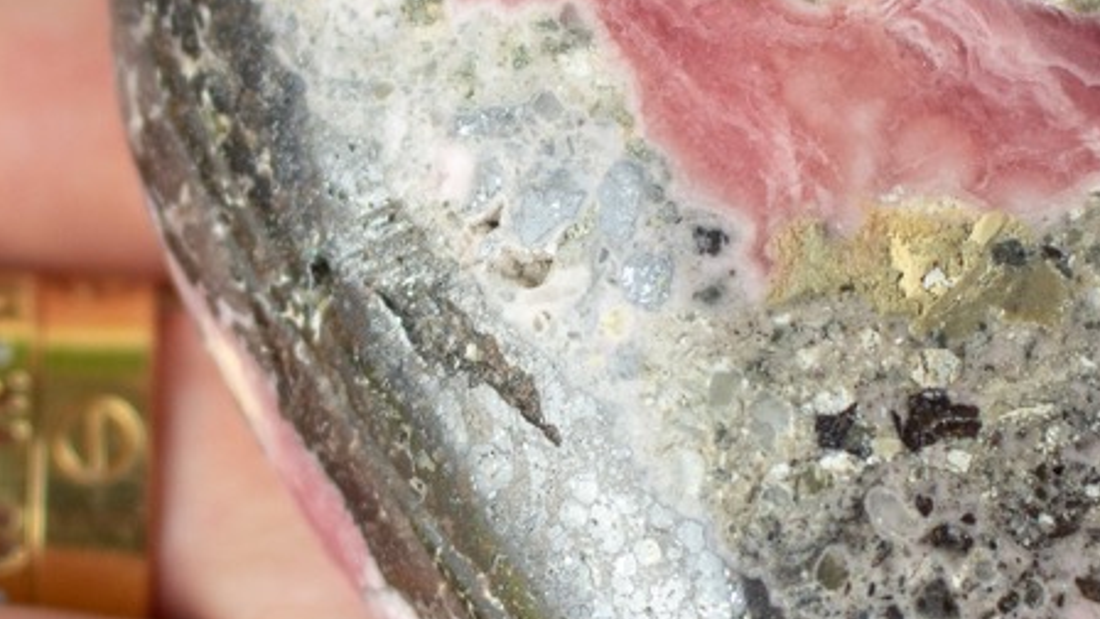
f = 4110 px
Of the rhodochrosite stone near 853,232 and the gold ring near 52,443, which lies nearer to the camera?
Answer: The rhodochrosite stone
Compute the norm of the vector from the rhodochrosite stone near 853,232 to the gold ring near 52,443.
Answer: 0.063 m
